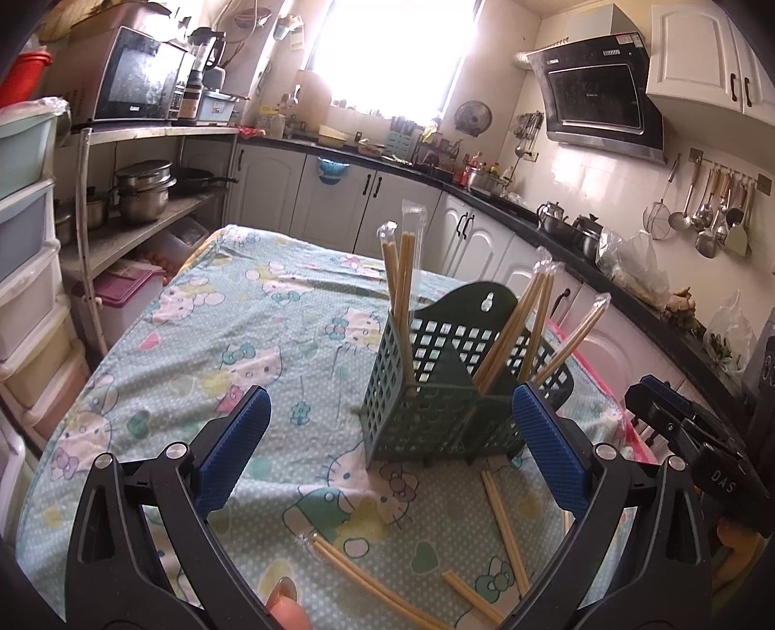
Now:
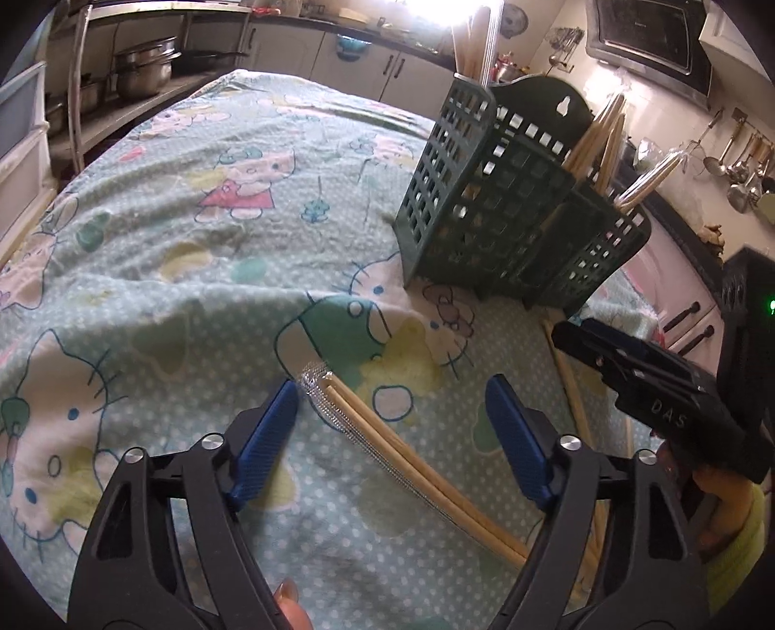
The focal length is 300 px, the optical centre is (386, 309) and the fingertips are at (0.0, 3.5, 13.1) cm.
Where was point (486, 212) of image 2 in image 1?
[415, 423]
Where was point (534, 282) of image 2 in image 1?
[470, 447]
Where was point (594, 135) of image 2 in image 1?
[517, 318]
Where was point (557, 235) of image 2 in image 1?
[479, 420]
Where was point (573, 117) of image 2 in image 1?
[498, 305]
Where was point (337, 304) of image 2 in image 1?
[317, 495]
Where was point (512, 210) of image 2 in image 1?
[434, 418]
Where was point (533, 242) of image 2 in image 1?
[458, 430]
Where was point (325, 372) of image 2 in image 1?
[313, 533]
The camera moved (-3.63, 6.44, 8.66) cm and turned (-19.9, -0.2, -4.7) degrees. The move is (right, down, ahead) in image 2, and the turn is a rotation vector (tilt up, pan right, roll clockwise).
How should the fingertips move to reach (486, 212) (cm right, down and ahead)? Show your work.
In image 1: (415, 423)
Lens distortion: too large to triangulate
Depth by eye ≈ 15.1 cm
Right of the camera ≈ 5.4 cm
Down from the camera ≈ -5.3 cm
Offset = (right, down, depth) - fingertips = (5.4, -5.3, 15.1) - (0.0, 3.5, 13.1) = (5.4, -8.8, 2.0) cm
If I closed now, would that point be between the fingertips? no
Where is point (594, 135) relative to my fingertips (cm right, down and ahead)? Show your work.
In image 1: (517, 318)
Lens distortion: too large to triangulate
Depth by eye ≈ 15.7 cm
Right of the camera ≈ 15.7 cm
Down from the camera ≈ -13.2 cm
Offset = (right, down, depth) - fingertips = (15.7, -13.2, 15.7) - (0.0, 3.5, 13.1) = (15.7, -16.7, 2.6) cm
If I closed now, would that point be between the fingertips? no
